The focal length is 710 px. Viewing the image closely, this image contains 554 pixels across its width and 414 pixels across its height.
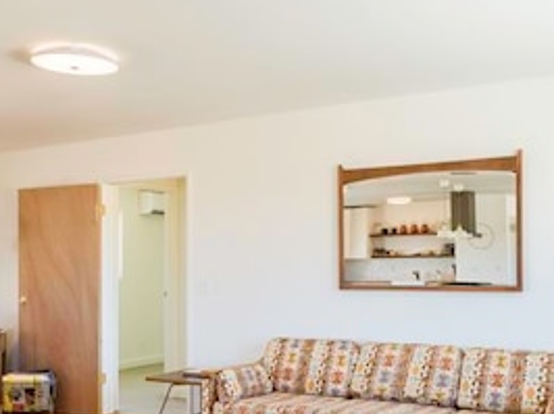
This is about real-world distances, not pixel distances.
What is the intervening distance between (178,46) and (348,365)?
84.5 inches

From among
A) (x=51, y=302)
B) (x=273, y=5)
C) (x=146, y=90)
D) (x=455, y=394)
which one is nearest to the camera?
(x=273, y=5)

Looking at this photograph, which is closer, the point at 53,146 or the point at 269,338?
the point at 269,338

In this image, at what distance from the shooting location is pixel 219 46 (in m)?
3.87

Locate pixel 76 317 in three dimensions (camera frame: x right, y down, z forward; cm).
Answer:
(-175, 99, 626)

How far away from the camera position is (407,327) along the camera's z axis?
15.2ft

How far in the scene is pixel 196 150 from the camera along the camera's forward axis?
18.9ft

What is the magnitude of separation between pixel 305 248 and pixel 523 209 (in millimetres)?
1568

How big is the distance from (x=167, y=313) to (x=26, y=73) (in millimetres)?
3361

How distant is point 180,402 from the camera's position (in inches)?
249

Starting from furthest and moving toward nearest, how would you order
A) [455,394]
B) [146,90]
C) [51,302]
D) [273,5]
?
[51,302]
[146,90]
[455,394]
[273,5]

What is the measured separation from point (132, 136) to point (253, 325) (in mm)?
1950

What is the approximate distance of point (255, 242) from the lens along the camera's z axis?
537cm

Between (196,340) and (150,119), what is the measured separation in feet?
5.66

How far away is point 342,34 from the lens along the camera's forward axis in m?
3.65

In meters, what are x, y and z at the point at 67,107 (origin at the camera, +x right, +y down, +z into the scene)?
(-1.44, -0.66, 5.22)

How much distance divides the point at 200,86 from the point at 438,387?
93.4 inches

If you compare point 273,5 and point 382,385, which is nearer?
point 273,5

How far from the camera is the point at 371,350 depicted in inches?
176

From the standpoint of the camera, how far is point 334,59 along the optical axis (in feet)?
13.3

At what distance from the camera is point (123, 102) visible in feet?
16.7

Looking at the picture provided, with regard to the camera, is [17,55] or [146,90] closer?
[17,55]

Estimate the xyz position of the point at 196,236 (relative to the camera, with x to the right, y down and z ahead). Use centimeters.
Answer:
(-62, 25, 565)
